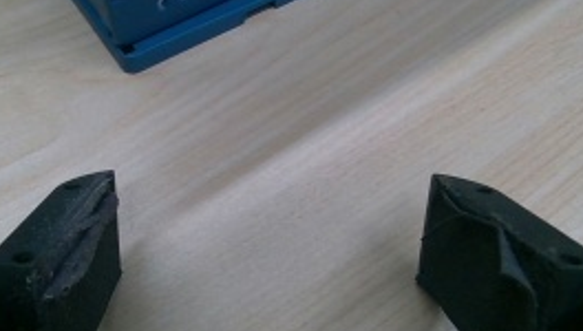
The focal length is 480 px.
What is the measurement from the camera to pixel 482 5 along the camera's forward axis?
0.16m

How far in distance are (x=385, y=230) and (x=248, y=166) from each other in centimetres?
3.6

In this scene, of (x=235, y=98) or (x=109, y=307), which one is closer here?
(x=109, y=307)

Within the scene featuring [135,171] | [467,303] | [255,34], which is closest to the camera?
[467,303]

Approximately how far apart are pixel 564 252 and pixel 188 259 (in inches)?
2.74

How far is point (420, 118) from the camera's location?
0.434 ft

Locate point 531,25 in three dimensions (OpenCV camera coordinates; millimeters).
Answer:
(72, -42, 156)

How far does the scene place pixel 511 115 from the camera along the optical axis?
136 mm

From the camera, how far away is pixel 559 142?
0.13 meters

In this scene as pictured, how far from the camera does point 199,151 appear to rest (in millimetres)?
119

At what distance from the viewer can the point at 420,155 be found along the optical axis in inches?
4.95

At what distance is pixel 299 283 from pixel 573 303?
0.05m

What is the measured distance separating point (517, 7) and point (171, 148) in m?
0.12

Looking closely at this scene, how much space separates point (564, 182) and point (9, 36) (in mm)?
155

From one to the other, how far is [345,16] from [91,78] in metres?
0.08

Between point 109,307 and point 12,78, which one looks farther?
point 12,78

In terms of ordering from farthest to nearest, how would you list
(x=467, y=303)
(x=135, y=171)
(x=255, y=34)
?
1. (x=255, y=34)
2. (x=135, y=171)
3. (x=467, y=303)

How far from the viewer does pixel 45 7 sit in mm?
140

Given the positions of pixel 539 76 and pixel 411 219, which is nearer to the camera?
pixel 411 219

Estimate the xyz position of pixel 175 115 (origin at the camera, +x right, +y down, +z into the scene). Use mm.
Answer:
(-31, -13, 124)

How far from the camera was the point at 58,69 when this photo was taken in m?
0.13

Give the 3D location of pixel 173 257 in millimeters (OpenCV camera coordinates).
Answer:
(-26, 20, 104)

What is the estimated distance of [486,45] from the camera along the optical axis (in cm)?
15.0
